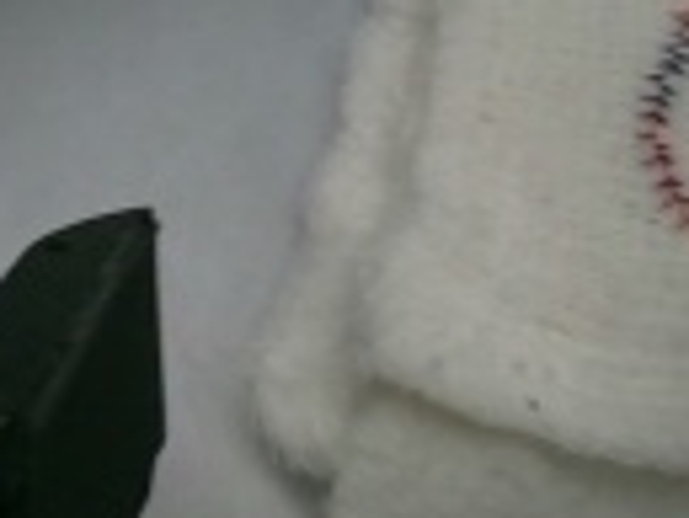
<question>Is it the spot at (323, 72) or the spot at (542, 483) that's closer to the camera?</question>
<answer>The spot at (542, 483) is nearer.</answer>
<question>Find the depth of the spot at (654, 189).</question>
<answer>Approximately 4.9 in.</answer>
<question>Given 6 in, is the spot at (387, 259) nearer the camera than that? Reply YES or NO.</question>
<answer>YES</answer>
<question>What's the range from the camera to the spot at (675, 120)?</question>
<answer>Maybe 5.0 in.</answer>
